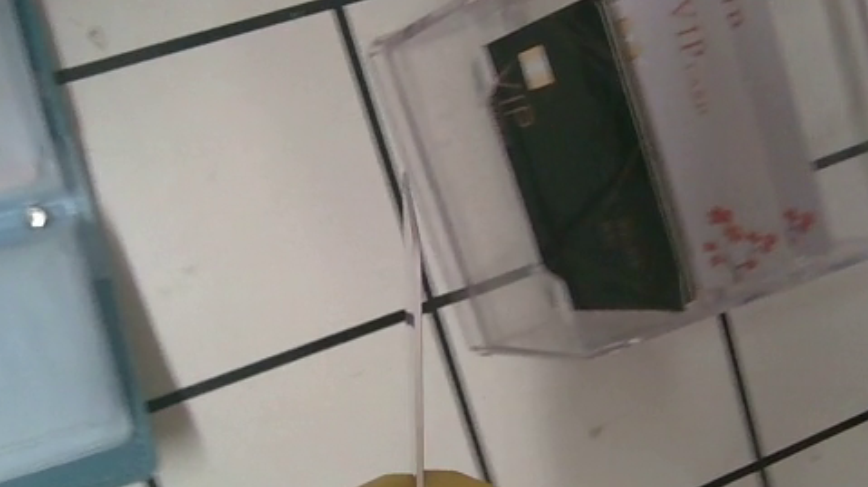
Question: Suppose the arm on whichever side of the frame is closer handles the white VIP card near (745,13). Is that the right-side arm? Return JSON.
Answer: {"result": "yes"}

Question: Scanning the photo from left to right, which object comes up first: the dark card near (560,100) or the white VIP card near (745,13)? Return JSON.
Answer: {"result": "the dark card"}

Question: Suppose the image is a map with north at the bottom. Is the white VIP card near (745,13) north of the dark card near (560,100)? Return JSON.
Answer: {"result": "no"}

